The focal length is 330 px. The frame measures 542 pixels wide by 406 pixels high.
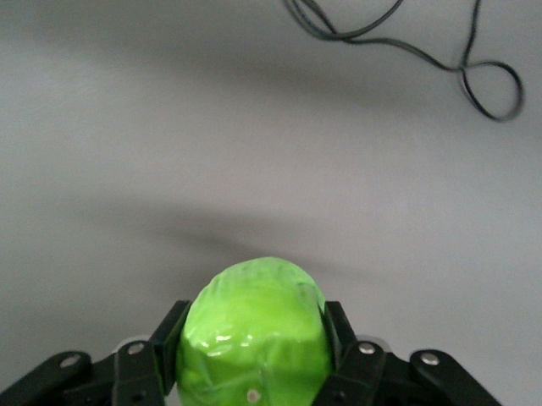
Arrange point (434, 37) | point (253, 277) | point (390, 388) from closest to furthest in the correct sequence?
point (390, 388), point (253, 277), point (434, 37)

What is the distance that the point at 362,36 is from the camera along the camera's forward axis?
0.332 metres

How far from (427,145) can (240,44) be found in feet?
0.730

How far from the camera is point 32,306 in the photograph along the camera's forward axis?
385 millimetres

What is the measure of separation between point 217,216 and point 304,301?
248 mm

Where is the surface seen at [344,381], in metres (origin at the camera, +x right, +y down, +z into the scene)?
(0.019, 0.048, 0.088)

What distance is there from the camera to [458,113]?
33.7 cm

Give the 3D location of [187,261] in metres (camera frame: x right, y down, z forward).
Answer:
(-0.096, 0.065, 0.369)

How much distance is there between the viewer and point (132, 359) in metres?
0.106

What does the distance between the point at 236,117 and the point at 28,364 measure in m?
0.389

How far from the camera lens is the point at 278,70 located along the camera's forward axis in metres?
0.340

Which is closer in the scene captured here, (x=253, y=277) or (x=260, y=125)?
(x=253, y=277)

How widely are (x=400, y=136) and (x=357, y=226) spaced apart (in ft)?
0.342

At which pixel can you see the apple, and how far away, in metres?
[253,326], 0.112 metres

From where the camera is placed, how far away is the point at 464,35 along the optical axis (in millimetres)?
328

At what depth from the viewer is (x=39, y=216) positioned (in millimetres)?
371

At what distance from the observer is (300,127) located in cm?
34.6

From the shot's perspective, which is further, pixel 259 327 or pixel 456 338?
pixel 456 338
